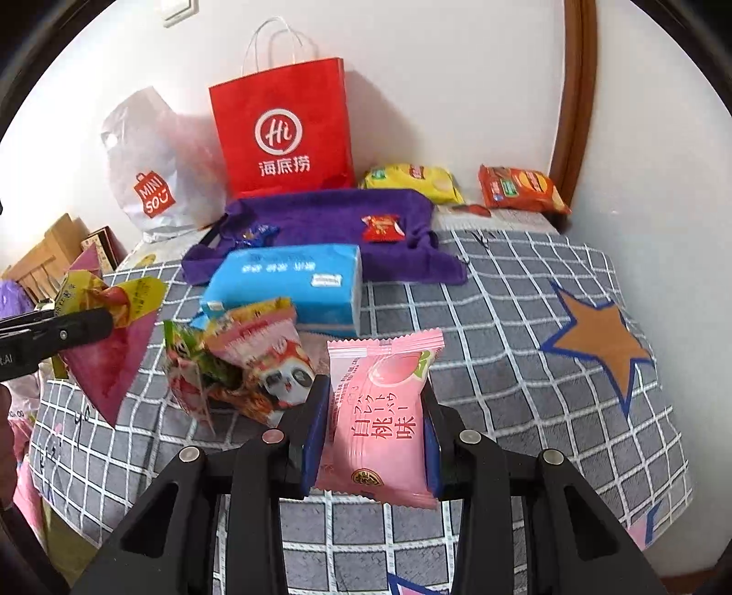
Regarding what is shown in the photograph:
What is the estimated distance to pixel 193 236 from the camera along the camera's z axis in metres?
0.454

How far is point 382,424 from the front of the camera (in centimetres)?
9.0

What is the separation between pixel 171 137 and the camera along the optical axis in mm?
333

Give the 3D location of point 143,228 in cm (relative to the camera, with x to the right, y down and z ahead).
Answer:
(-48.7, -17.7, 43.9)

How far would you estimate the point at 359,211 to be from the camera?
45.1 centimetres

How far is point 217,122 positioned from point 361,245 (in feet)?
1.127

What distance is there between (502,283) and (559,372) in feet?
0.444

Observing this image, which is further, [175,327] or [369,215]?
[369,215]

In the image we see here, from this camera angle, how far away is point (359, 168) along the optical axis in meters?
0.534

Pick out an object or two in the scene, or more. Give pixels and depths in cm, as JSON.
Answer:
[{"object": "purple towel", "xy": [330, 219], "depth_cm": 43.7}, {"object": "small pink peach-flavour sachet", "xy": [379, 412], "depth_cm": 9.3}, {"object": "light-blue tissue pack", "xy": [293, 284], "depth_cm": 24.6}, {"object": "red paper carrier bag", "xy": [284, 128], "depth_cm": 37.6}, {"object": "grey white-checked bedspread", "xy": [525, 320], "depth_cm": 27.5}, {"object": "red-wrapped sweet", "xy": [382, 226], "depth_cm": 37.2}]

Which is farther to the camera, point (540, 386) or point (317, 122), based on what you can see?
point (317, 122)

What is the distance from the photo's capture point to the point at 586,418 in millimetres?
187

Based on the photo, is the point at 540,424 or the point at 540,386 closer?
the point at 540,424

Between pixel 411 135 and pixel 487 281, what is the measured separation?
1.173ft

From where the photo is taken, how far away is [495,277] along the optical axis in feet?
1.065

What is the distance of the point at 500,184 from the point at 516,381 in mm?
411

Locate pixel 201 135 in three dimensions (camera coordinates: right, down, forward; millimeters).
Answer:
(-346, -359, 418)

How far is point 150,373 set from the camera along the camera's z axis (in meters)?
0.242
